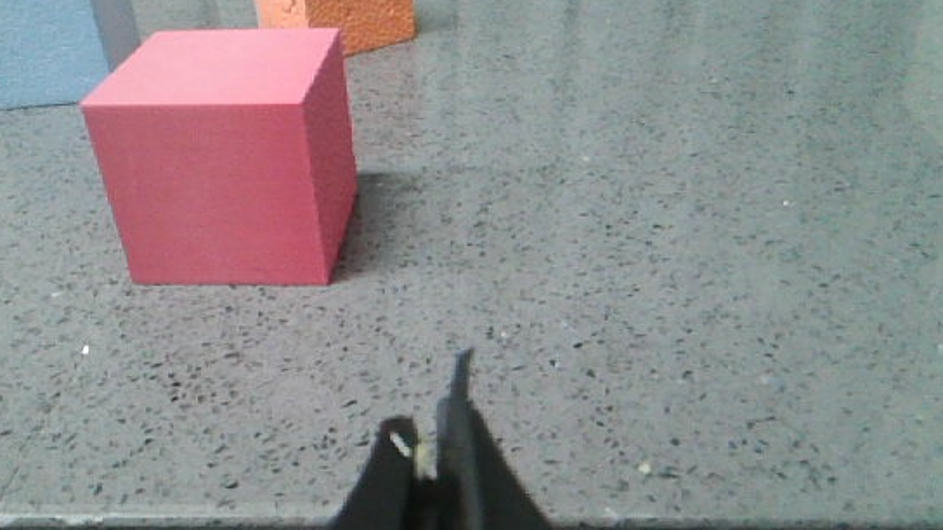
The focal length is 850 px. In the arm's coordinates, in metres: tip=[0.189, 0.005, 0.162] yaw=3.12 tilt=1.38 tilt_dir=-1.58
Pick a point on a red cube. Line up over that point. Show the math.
Red cube: pixel (227, 155)
Where the gripper would land: below the image
Error right in the image ≈ -0.057 m
Error up in the image ≈ 0.133 m
Image right, in the arm's axes = (cos(yaw), sin(yaw)) = (cos(3.12), sin(3.12)) = (-1.000, 0.022)
Image up, in the arm's axes = (-sin(yaw), cos(yaw)) = (-0.022, -1.000)
Move = error right × image right + error up × image up = -0.057 × (-1.000, 0.022) + 0.133 × (-0.022, -1.000) = (0.054, -0.134) m
Goal = tip + move = (0.189, 0.005) + (0.054, -0.134) = (0.243, -0.129) m
Distance to move = √(0.054² + (-0.134)²) = 0.144 m
Lined up before the move (within 0.02 m)? 0.144 ≥ 0.02, so no
